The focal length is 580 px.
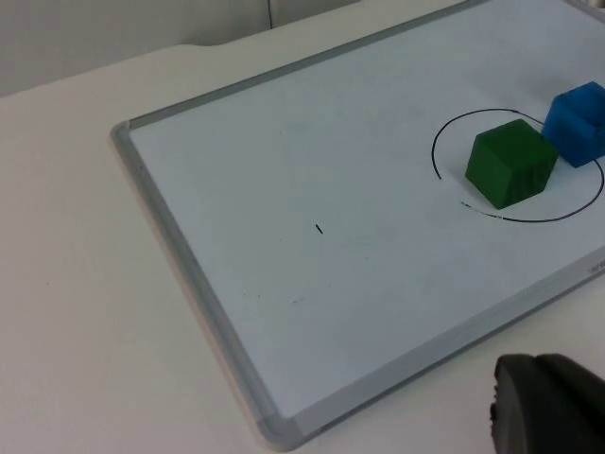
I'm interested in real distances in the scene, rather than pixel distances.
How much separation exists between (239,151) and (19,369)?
0.276m

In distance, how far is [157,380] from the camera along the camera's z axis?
42.3 centimetres

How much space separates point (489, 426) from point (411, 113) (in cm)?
33.2

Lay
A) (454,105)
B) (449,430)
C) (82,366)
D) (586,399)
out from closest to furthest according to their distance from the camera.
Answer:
(586,399) < (449,430) < (82,366) < (454,105)

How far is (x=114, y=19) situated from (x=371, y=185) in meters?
0.368

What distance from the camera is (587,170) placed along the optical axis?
53.7 cm

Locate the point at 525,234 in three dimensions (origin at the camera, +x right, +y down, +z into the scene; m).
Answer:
(0.185, -0.003, 0.493)

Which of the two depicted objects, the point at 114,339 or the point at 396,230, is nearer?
the point at 114,339

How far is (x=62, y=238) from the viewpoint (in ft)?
1.697

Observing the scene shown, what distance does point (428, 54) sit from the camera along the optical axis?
2.212 feet

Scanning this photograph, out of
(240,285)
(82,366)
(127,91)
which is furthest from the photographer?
(127,91)

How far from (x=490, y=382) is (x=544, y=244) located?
139 millimetres

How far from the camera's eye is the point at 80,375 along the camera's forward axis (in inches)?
16.85

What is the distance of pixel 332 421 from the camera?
0.396 meters

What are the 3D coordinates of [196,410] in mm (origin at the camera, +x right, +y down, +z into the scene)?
(-77, 120, 407)

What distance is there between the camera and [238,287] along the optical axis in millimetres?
472

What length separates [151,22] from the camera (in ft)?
2.271

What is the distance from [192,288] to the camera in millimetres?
475

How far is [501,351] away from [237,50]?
0.475 m

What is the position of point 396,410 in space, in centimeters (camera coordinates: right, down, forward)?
(6.2, 11.9, 40.1)

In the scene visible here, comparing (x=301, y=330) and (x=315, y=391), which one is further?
(x=301, y=330)

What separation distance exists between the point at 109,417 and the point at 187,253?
14.9 centimetres

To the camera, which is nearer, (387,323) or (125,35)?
(387,323)
